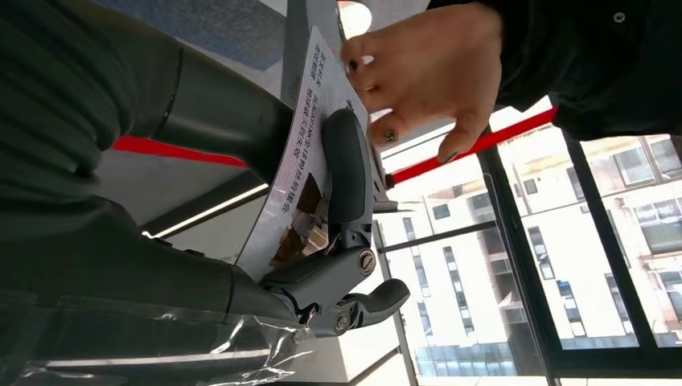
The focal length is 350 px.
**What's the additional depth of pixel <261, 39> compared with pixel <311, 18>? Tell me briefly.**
The range offset of pixel <261, 39> beyond pixel <311, 18> is 1.6 ft.

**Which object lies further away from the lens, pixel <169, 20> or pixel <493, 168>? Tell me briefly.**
Of pixel <169, 20> and pixel <493, 168>, the one farther from the camera is pixel <493, 168>.

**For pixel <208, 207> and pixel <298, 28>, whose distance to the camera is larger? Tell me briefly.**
Seen from the camera, of pixel <208, 207> and pixel <298, 28> the further one is pixel <208, 207>.

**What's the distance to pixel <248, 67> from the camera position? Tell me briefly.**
Pixel <248, 67> lies at roughly 6.6 ft from the camera.

